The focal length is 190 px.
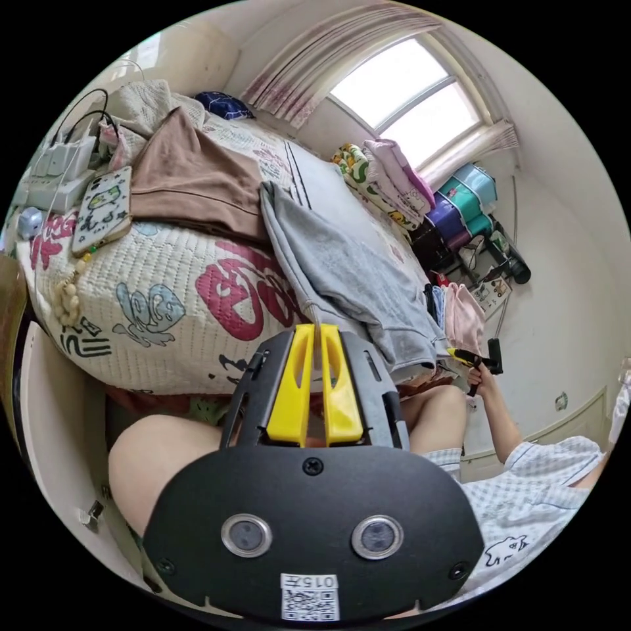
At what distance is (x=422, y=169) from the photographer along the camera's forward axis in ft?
6.69

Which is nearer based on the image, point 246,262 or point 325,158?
point 246,262

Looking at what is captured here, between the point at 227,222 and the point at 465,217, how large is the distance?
10.324 feet

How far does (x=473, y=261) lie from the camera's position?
211.1cm

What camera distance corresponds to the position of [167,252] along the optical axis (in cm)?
21.4

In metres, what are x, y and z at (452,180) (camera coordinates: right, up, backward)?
(2.049, 2.120, -1.817)

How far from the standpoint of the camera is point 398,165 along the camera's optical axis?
1302 millimetres

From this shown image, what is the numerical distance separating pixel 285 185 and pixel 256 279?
23.73 inches

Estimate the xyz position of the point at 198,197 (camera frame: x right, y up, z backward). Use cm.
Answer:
(-24.1, 25.2, -27.9)

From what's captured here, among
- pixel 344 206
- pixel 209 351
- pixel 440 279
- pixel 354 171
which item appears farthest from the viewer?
pixel 440 279

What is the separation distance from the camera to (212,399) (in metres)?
0.39

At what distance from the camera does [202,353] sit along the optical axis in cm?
25.3

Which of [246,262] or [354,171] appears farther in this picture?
[354,171]

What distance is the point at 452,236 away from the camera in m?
2.21

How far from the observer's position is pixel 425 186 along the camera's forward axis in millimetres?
1516

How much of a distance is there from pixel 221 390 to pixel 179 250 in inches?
11.32

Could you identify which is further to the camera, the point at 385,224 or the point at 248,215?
the point at 385,224

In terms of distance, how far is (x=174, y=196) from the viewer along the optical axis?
0.24 metres

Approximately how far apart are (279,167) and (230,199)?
23.46 inches

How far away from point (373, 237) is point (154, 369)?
105.2 centimetres

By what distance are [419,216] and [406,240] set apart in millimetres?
351

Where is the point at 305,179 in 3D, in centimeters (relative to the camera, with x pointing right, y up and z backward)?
(-5.9, 71.6, -77.3)

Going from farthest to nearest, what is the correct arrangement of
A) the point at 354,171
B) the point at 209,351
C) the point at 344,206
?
the point at 354,171
the point at 344,206
the point at 209,351
